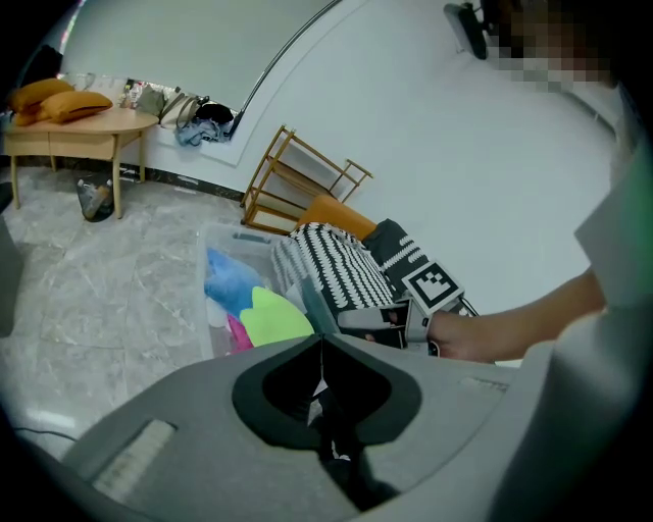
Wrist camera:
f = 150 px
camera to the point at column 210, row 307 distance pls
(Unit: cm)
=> 53.1 cm
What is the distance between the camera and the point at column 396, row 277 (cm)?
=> 98.0 cm
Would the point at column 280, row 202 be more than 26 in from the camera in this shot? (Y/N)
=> Y
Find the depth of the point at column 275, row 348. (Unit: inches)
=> 3.3 in
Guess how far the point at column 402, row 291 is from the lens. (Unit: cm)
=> 93.5 cm
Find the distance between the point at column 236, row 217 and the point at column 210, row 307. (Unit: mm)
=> 771 mm
